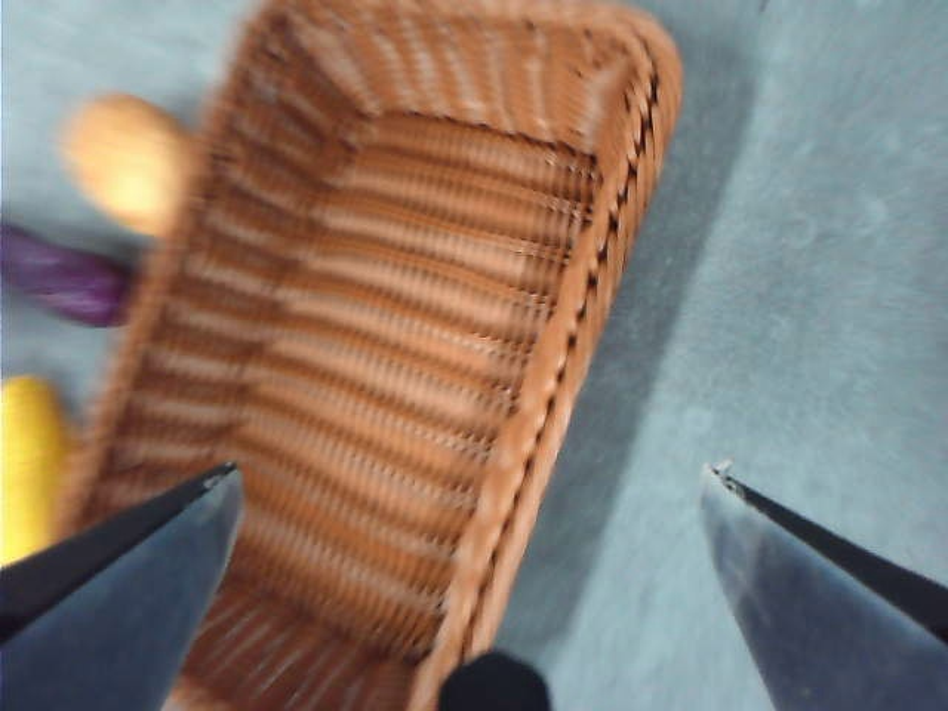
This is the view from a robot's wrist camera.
* **claw tip to the potato @ (126, 162) distance (metres):** 0.26
* **forward reach from the fingertips to the basket @ (402, 357) (metres):** 0.17
* **sideways move to the basket @ (402, 357) (metres):** left: 0.04
